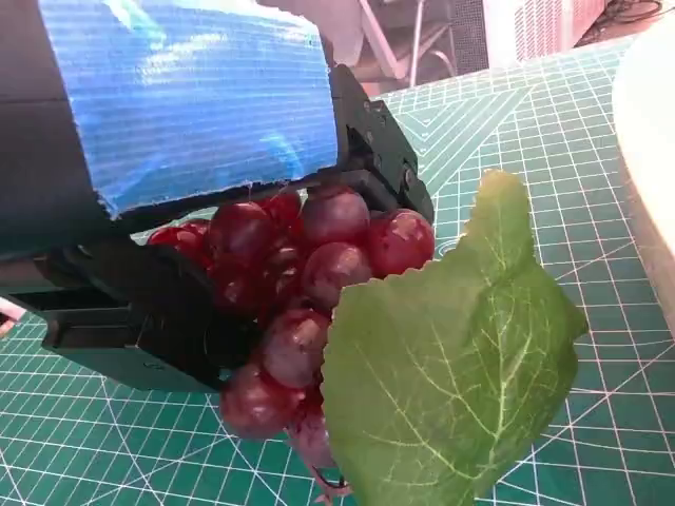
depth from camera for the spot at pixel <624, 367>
about 11.1 cm
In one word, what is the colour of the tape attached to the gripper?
Blue
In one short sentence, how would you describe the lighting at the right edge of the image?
The lighting there is bright, and the pale object at the edge appears overexposed.
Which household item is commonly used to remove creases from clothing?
An iron
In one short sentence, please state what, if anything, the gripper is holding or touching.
The gripper is holding a bunch of dark red grapes.
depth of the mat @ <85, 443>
about 15.2 cm
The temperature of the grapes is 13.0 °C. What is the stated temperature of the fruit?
13.0 °C
